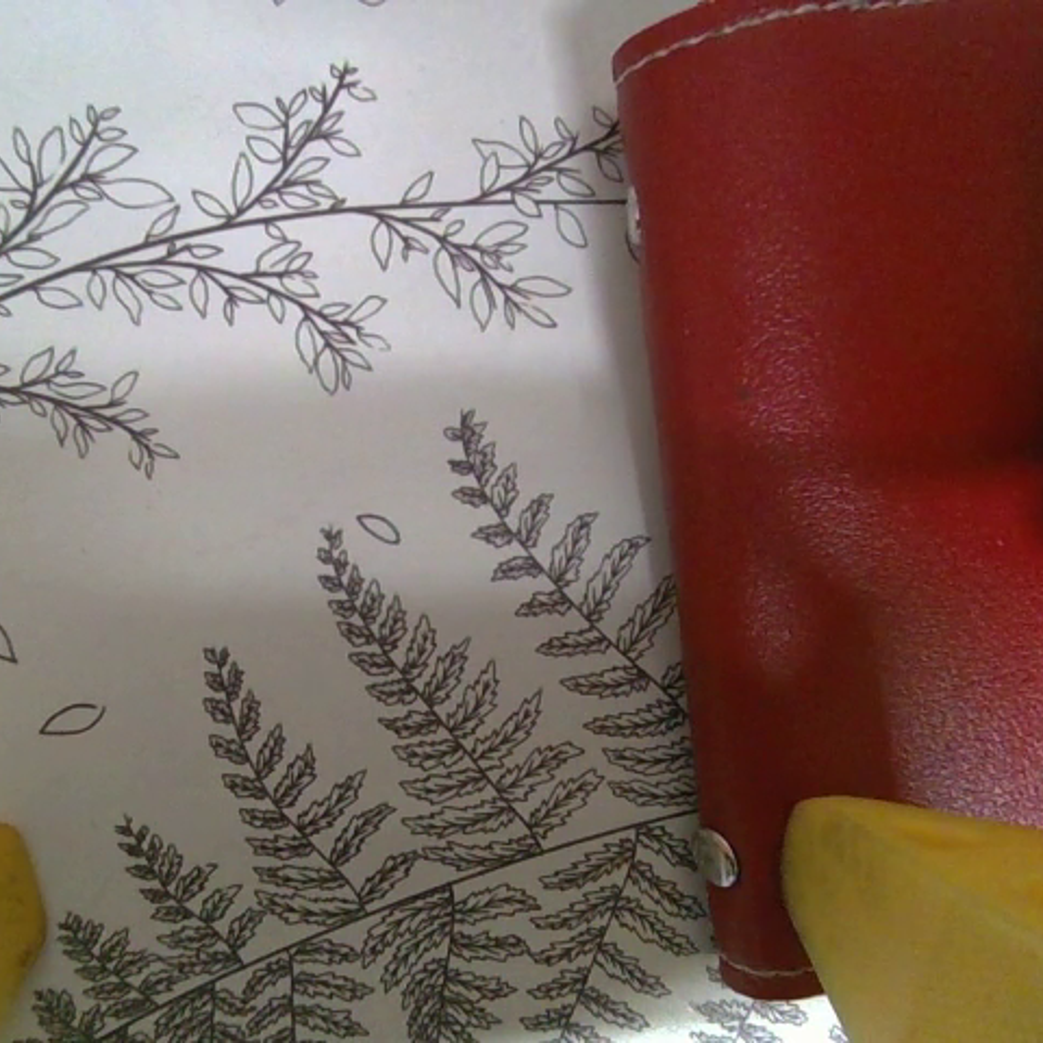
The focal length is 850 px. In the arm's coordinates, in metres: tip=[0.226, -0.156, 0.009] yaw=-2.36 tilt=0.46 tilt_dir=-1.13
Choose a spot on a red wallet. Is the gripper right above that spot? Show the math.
Red wallet: at (863, 174)
Spot straight below the gripper: (420, 821)
Offset right in the picture ≈ 0.043 m
Offset up in the picture ≈ 0.069 m
Picture right, in the arm's axes = (cos(yaw), sin(yaw)) = (cos(-2.36), sin(-2.36)) = (-0.710, -0.704)
Picture up, in the arm's axes = (-sin(yaw), cos(yaw)) = (0.704, -0.710)
Move = offset right * picture right + offset up * picture up = 0.043 * (-0.710, -0.704) + 0.069 * (0.704, -0.710) = (0.018, -0.079) m
Goal = tip + move = (0.226, -0.156) + (0.018, -0.079) = (0.244, -0.235) m
Distance to move = sqrt(0.018^2 + (-0.079)^2) = 0.081 m
Lined up (within 0.02 m)? 0.081 >= 0.02, so no
